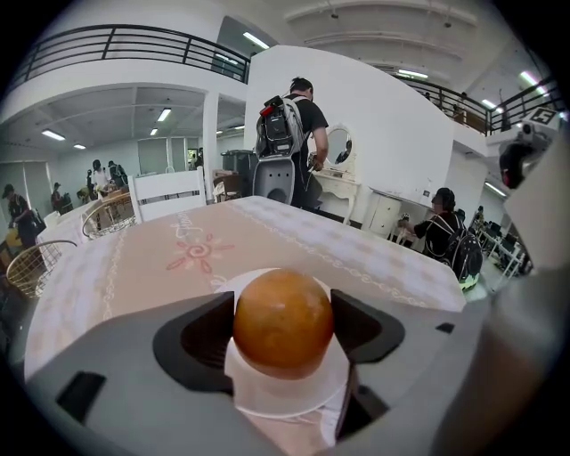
The point at x=380, y=169 lies at roughly 5.4 ft from the camera.
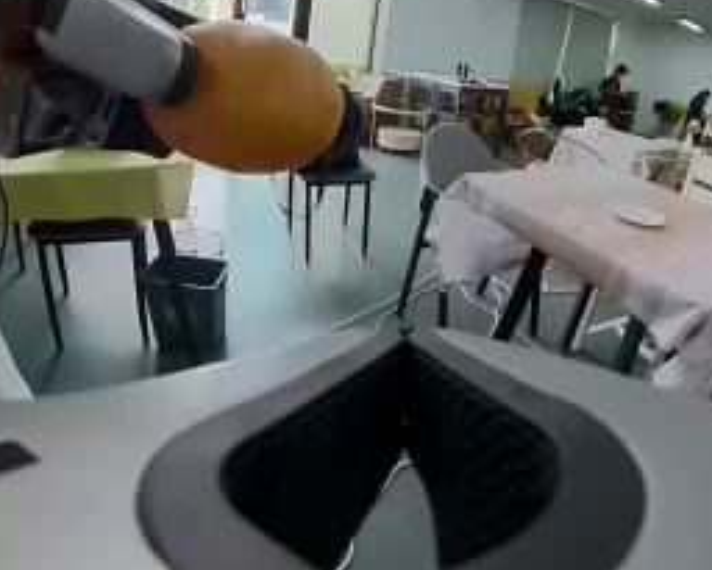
The point at x=371, y=290 lies at roughly 6.4 ft from the camera.
